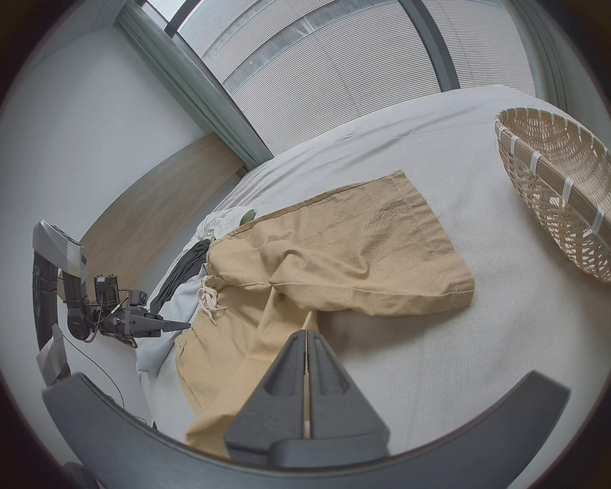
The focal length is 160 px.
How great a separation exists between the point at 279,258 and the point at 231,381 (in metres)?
0.16

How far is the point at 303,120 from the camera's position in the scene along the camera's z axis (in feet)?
3.29

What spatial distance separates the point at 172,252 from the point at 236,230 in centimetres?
71.7

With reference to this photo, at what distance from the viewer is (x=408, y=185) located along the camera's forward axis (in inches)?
8.29

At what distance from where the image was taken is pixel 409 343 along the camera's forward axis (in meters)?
0.11

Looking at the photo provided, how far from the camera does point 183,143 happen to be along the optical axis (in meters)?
0.95

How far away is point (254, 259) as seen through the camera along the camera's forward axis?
0.767 ft

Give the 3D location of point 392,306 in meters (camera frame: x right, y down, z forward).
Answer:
(0.065, 0.045, 0.110)

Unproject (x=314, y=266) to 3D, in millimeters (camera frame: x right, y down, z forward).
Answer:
(9, 19, 153)

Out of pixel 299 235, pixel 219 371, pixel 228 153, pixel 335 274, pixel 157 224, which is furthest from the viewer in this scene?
pixel 228 153

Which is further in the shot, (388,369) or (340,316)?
(340,316)

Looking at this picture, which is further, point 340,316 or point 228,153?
point 228,153

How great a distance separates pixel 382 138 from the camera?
38.2 cm

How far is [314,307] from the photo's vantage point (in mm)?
113

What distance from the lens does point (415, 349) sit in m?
0.10

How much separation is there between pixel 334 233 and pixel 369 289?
0.430 ft

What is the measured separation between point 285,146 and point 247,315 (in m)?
1.31

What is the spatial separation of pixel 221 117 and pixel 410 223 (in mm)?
1410

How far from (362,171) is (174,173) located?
1.13m

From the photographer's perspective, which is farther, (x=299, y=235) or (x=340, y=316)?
(x=299, y=235)

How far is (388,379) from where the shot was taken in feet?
0.32

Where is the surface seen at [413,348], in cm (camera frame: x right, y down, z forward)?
(8.6, 8.1, 10.3)

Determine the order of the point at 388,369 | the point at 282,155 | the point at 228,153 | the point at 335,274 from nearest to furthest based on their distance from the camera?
the point at 388,369 → the point at 335,274 → the point at 282,155 → the point at 228,153
